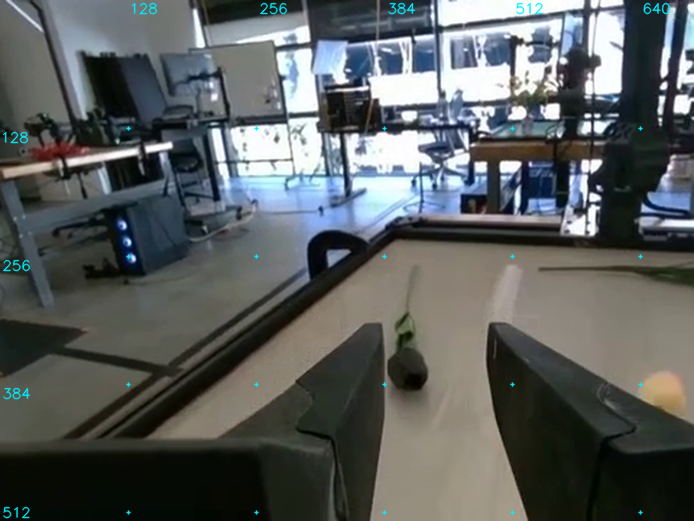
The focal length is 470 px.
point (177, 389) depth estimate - 0.42 metres
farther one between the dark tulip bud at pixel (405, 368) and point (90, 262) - point (90, 262)
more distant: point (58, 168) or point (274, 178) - point (274, 178)
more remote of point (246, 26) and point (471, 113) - point (246, 26)
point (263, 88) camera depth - 4.76 metres
